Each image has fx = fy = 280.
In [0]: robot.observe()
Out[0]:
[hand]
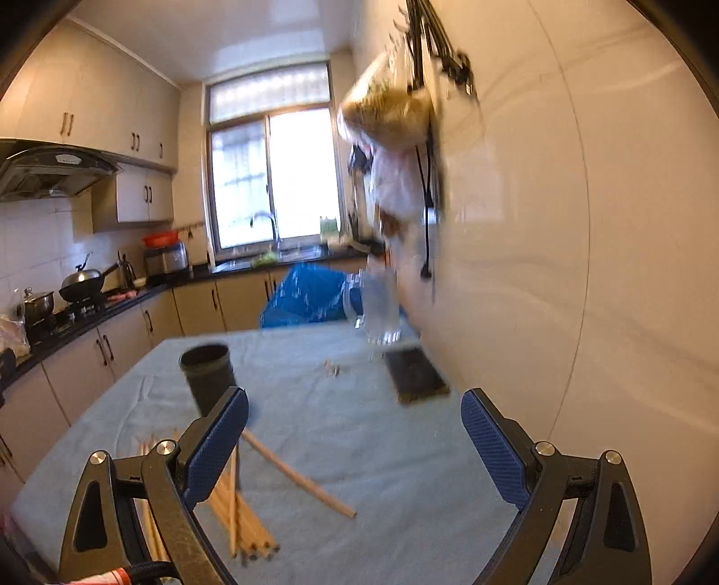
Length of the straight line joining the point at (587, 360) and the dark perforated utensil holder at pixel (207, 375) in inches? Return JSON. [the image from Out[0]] {"result_in": 19.1}
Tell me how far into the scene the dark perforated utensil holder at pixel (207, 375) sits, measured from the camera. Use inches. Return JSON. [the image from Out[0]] {"result_in": 13.0}
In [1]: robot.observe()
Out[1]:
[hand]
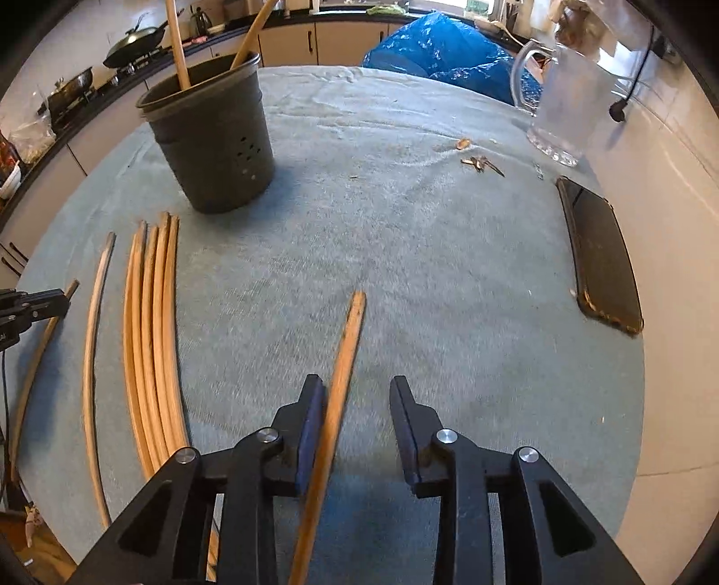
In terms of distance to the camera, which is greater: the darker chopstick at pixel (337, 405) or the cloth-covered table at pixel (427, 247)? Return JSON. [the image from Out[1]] {"result": "cloth-covered table"}
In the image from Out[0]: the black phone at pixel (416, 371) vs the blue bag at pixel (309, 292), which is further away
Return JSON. {"result": "blue bag"}
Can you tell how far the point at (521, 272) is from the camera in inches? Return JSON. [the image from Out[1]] {"result_in": 6.1}
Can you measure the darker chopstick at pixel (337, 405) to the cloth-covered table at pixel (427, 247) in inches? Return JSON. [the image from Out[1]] {"result_in": 4.1}
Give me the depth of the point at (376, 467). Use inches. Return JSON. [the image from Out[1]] {"result_in": 4.3}
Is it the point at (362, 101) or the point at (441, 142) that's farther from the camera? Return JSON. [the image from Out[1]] {"result": "point at (362, 101)"}
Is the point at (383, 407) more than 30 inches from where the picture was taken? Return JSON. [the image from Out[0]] {"result": false}
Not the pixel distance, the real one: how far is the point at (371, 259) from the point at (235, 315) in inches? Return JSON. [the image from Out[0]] {"result_in": 37.1}
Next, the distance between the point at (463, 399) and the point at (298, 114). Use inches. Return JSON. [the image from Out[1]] {"result_in": 11.8}
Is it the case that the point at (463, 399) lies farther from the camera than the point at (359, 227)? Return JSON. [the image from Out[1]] {"result": false}
